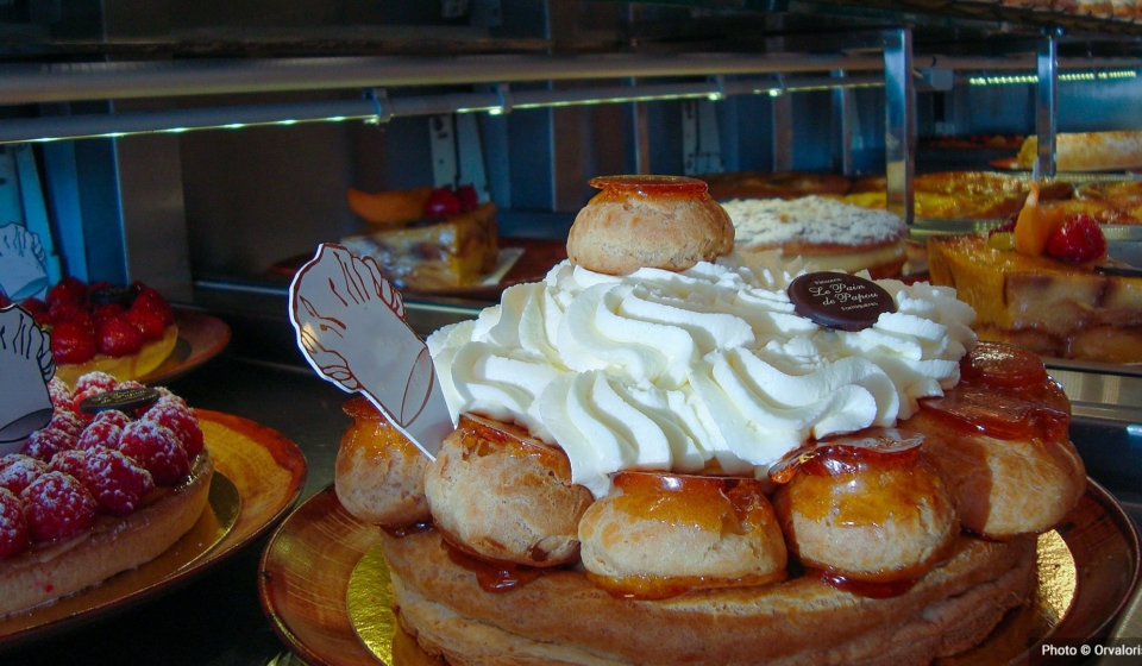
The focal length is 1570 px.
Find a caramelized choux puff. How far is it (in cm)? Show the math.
Pixel: (682, 535)
Edges: (579, 538), (779, 533)
Size in pixels = √((779 - 579)² + (538 - 533)²) = 200 px
True size ≈ 4.7 cm
Distance from the camera = focal length · true size / size in pixels = 1570 · 4.7 / 200 = 36.9 cm
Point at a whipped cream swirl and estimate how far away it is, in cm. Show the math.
Pixel: (694, 366)
Edges: (437, 371), (974, 343)
Size in pixels = √((974 - 437)² + (371 - 343)²) = 538 px
True size ≈ 14.0 cm
Distance from the camera = focal length · true size / size in pixels = 1570 · 14.0 / 538 = 40.9 cm
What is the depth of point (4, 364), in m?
0.47
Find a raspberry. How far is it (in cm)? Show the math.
Pixel: (57, 507)
Edges: (24, 507), (94, 507)
Size in pixels = 94 - 24 = 70 px
True size ≈ 2.0 cm
Distance from the camera = focal length · true size / size in pixels = 1570 · 2.0 / 70 = 44.9 cm
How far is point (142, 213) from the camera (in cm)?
82.6
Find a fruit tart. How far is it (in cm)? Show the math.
Pixel: (105, 328)
Edges: (20, 306), (177, 338)
Size in pixels = √((177 - 20)² + (338 - 306)²) = 160 px
True size ≈ 7.0 cm
Distance from the camera = focal length · true size / size in pixels = 1570 · 7.0 / 160 = 68.7 cm
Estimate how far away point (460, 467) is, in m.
0.39
